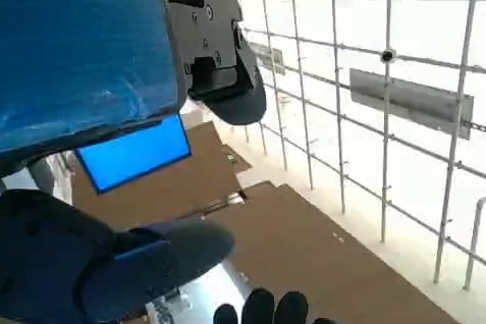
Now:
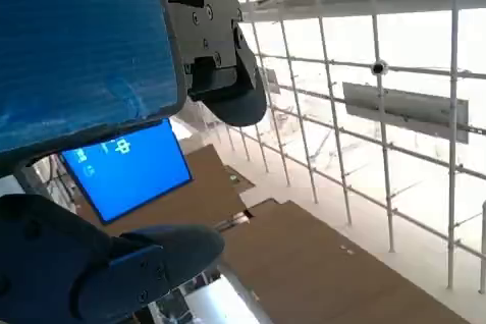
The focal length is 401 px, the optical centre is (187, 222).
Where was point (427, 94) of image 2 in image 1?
[434, 86]
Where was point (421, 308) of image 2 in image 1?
[406, 299]
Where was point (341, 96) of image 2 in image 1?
[347, 82]
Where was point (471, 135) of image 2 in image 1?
[473, 131]
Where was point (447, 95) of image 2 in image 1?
[454, 89]
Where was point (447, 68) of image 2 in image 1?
[457, 62]
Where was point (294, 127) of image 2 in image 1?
[297, 111]
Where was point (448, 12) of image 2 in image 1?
[466, 3]
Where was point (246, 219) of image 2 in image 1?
[240, 200]
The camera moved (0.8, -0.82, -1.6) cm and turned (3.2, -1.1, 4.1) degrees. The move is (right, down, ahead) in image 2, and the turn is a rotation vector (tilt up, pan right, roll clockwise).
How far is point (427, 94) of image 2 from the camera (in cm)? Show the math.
Same point in image 1: (434, 86)
Lens distortion: small
Without the rotation = (434, 86) rotated by (-3.2, 1.1, -4.1) degrees = (431, 92)
Shift in x = 431 − 427 = 4 px, too small to triangulate
Depth by eye ≈ 253.4 cm
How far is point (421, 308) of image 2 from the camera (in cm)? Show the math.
Same point in image 1: (406, 299)
Lens distortion: small
Without the rotation = (406, 299) rotated by (-3.2, 1.1, -4.1) degrees = (425, 307)
Shift in x = 425 − 421 = 4 px, too small to triangulate
Depth by eye ≈ 249.0 cm
